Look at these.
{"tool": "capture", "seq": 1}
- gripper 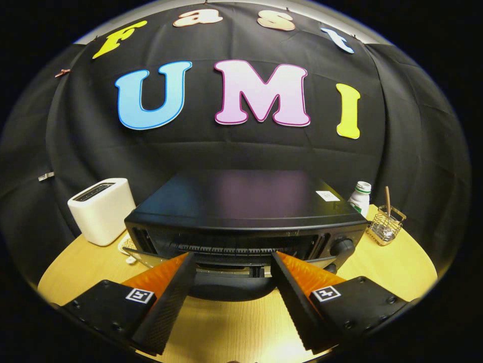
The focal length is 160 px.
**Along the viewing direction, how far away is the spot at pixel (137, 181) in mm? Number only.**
560

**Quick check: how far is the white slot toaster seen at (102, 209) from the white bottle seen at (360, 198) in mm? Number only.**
621

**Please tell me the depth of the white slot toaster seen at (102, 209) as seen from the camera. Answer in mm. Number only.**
304

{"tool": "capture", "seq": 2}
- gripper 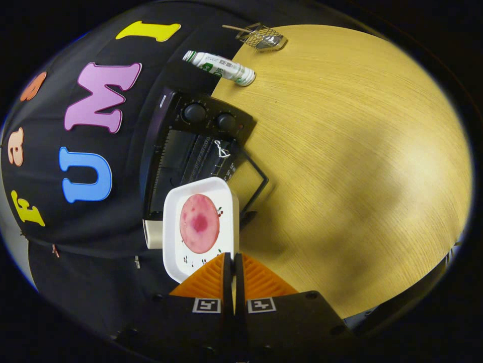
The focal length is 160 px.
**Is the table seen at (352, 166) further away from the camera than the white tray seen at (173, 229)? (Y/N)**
N

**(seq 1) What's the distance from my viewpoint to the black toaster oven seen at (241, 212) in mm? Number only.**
192

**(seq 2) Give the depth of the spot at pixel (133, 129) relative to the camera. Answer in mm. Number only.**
560

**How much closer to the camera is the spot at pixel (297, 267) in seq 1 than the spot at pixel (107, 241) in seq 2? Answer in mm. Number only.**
533

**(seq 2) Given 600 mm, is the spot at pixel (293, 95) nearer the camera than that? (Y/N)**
Y

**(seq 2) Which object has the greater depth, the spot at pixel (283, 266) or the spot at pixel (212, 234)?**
spot at pixel (283, 266)

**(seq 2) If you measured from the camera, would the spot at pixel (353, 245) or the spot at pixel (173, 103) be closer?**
spot at pixel (353, 245)

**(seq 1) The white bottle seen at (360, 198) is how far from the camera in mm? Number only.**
299

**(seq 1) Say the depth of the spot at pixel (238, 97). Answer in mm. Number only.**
512

